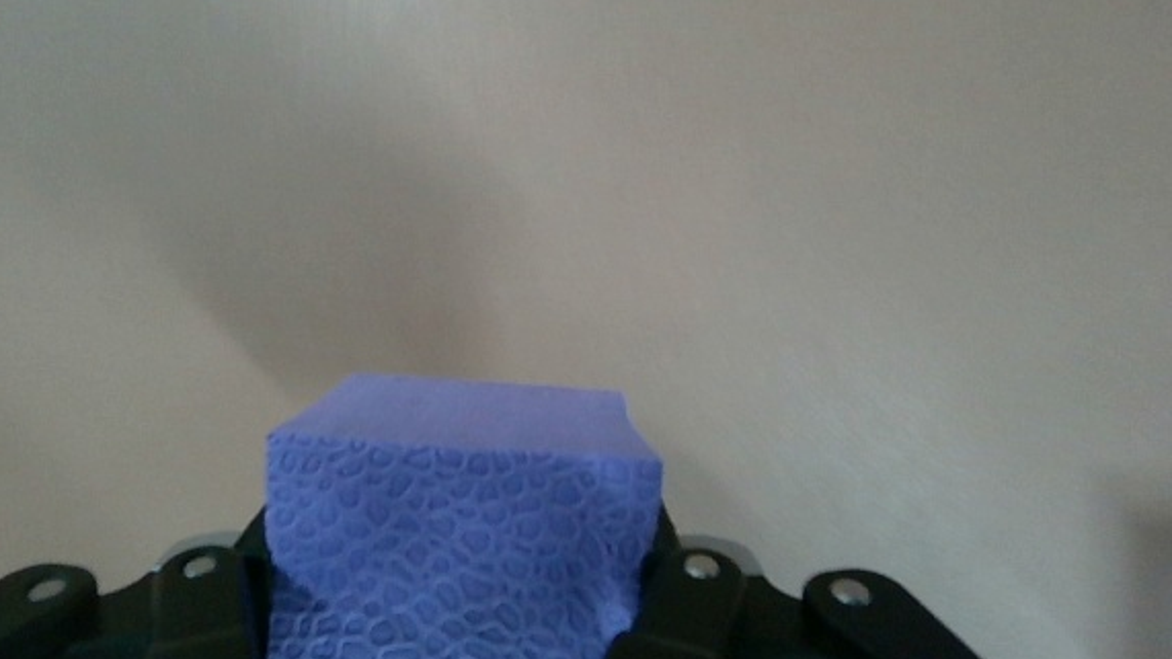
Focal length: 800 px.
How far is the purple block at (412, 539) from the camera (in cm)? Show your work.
True size: about 5.3 cm
Edge pixels: (267, 539), (651, 539)
Size in the image = 651 - 267 = 384 px
Depth = focal length * true size / size in the image = 800 * 5.3 / 384 = 11.0 cm
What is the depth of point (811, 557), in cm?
26.0
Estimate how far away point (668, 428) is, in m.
0.26
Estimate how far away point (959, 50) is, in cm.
25.0
